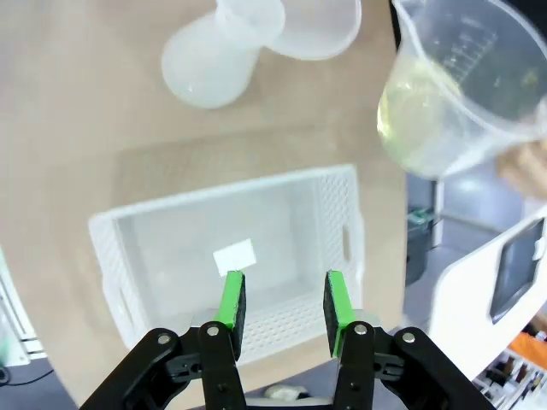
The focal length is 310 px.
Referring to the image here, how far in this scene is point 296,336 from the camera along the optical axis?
1.266 feet

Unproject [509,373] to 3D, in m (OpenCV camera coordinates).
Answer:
(2.630, 1.834, 2.387)

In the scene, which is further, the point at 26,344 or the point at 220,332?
the point at 26,344

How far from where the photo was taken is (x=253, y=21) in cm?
18.2

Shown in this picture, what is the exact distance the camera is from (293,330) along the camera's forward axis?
0.400 m

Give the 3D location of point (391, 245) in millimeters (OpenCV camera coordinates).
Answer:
(200, 61, 504)

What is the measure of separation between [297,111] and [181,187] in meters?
0.175

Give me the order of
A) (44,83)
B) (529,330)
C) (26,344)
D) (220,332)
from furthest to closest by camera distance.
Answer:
(529,330), (26,344), (44,83), (220,332)

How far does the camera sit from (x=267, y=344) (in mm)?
366

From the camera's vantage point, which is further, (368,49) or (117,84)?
(368,49)

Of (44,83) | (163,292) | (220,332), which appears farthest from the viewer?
(163,292)

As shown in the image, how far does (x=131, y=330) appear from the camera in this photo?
0.286 metres

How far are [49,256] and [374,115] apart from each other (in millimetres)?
481

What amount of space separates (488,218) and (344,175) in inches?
102.07

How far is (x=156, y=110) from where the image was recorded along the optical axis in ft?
1.044

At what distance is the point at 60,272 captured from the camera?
0.302m

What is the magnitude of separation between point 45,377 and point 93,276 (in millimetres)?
1509

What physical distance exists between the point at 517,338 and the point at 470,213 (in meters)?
1.335

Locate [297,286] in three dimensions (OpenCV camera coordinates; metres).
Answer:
(0.032, 0.110, 0.438)

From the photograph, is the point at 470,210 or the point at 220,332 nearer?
the point at 220,332

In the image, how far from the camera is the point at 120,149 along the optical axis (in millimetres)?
310

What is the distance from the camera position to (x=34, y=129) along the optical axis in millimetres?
262

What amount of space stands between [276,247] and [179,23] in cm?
31.0
